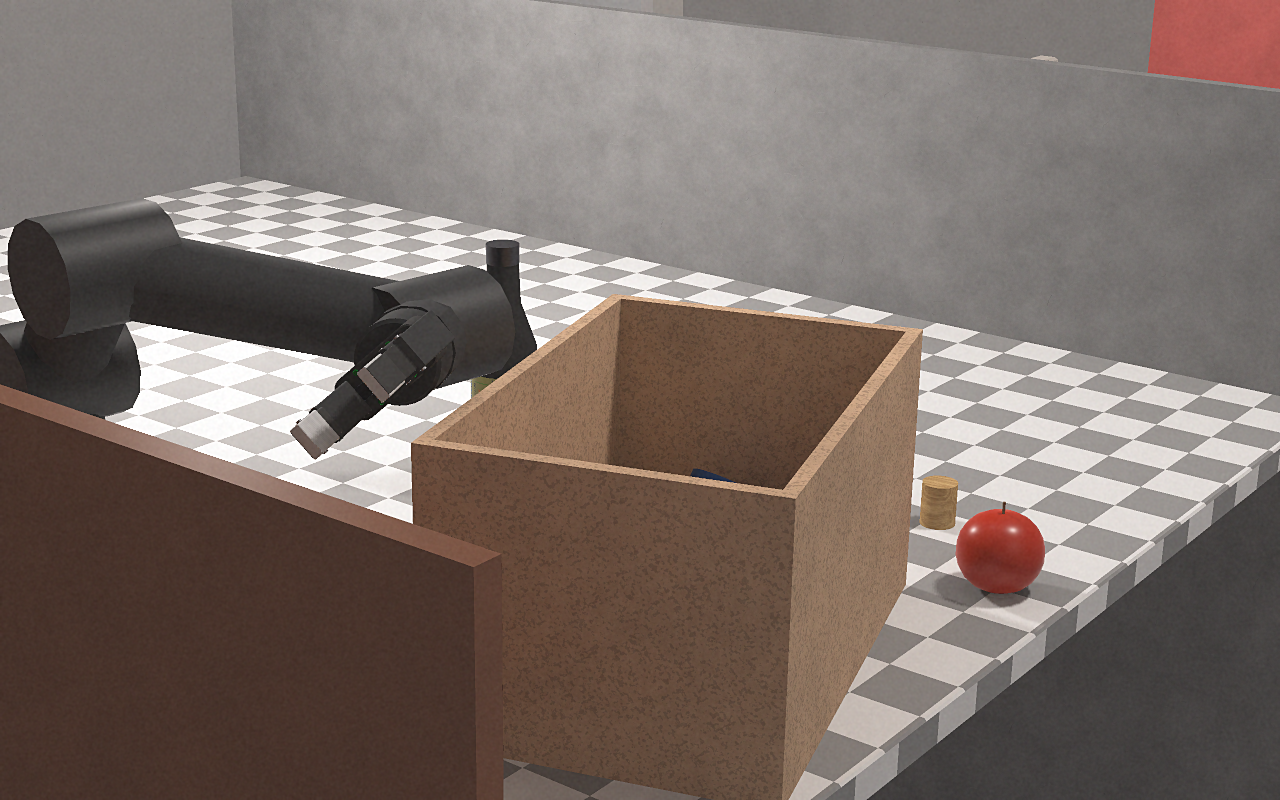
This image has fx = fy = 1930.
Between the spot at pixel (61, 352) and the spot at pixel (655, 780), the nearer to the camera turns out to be the spot at pixel (655, 780).
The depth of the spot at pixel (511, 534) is 1.26 metres.
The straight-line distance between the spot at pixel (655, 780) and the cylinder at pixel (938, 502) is 0.51 metres.
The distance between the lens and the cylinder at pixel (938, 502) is 1.69 metres.
